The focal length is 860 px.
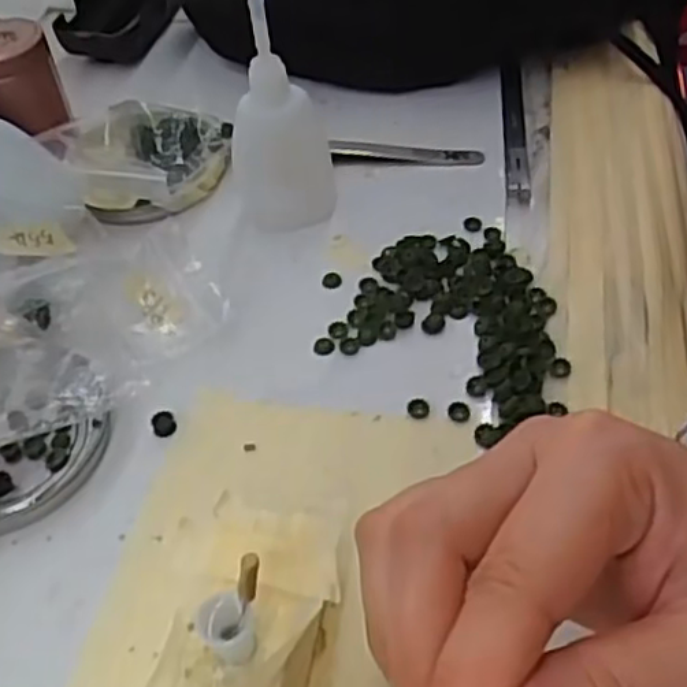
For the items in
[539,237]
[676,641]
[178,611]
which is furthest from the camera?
[539,237]

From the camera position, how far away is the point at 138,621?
284 mm

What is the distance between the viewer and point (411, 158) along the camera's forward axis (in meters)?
0.423

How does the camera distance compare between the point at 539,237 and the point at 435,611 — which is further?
the point at 539,237

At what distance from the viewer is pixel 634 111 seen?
428mm

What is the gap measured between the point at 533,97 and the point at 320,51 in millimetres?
117

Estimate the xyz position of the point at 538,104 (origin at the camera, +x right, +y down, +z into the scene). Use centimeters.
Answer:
(10.4, -12.8, 44.7)

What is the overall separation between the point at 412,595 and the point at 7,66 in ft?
1.108

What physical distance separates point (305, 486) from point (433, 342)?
7.8cm

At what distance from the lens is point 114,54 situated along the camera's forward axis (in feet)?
1.650

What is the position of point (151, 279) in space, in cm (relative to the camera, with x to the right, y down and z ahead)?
(-8.3, -2.8, 37.6)

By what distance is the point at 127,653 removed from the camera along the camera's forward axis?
0.913 feet

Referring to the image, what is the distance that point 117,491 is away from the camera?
0.315 metres

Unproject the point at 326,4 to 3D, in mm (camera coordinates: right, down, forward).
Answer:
(-9, -173, 424)

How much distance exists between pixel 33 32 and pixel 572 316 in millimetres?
289

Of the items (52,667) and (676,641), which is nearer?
(676,641)

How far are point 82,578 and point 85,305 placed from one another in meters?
0.114

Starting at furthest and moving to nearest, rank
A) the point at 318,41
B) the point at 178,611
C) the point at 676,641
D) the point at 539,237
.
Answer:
the point at 318,41, the point at 539,237, the point at 178,611, the point at 676,641

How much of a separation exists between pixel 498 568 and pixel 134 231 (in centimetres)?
27.9

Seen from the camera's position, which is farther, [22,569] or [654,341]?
[654,341]

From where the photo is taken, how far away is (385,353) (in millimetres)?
345

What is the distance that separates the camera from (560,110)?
43.3cm

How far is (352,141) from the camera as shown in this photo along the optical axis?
42.3 centimetres
